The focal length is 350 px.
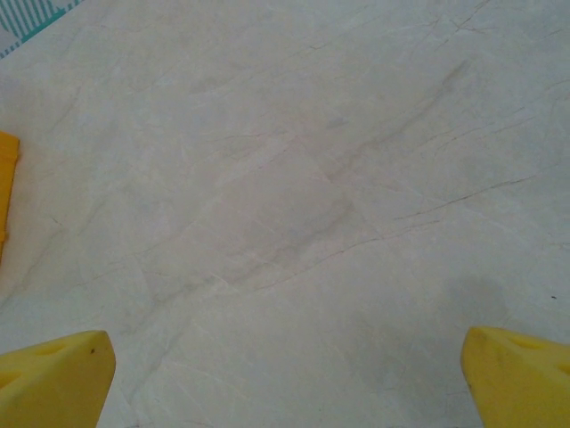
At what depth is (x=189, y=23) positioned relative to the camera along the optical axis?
11.65 inches

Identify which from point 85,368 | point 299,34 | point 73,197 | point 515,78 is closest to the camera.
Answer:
point 85,368

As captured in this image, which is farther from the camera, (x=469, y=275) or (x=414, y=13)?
(x=414, y=13)

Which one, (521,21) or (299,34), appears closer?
(521,21)

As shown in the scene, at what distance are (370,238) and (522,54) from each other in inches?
4.65

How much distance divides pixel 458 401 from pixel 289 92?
0.20m

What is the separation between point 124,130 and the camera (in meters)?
0.30

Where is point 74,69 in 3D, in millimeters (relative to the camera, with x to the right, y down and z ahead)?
(-218, -153, 366)

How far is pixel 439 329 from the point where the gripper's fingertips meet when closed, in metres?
0.10

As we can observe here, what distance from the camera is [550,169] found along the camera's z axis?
0.16 metres

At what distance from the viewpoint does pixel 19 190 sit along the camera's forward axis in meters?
0.36

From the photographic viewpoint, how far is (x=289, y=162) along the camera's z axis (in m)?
0.22

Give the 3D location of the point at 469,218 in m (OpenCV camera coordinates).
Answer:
(0.091, 0.002, 0.168)

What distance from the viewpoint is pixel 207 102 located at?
26.5 cm

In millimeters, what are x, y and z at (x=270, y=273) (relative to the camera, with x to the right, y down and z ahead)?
(-6, 35, 210)

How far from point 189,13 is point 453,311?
30.3 centimetres

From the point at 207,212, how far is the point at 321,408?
0.14 metres

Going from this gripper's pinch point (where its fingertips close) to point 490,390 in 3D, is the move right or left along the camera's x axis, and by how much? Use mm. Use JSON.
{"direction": "right", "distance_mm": 48}

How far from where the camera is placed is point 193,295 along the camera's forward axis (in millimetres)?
232

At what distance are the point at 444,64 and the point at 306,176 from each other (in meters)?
0.10

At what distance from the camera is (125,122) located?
307 mm

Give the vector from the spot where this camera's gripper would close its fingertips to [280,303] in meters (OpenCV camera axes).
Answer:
(-0.002, 0.016, 0.110)

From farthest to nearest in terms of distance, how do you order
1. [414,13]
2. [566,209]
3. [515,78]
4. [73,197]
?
[73,197]
[414,13]
[515,78]
[566,209]

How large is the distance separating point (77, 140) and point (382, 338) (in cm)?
32.2

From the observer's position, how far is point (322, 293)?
19.3 cm

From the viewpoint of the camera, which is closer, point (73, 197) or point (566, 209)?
point (566, 209)

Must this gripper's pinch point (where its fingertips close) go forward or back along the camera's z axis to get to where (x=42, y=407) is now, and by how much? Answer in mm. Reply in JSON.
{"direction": "back", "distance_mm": 25}
